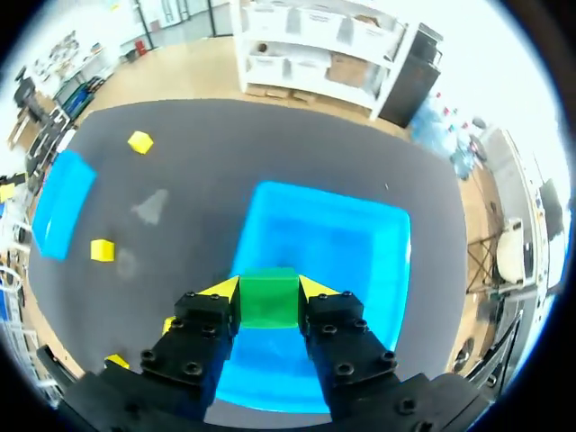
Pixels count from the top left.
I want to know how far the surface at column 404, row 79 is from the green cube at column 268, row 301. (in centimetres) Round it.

153 cm

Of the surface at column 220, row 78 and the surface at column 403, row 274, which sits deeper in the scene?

the surface at column 220, row 78

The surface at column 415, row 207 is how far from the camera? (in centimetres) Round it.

25 cm

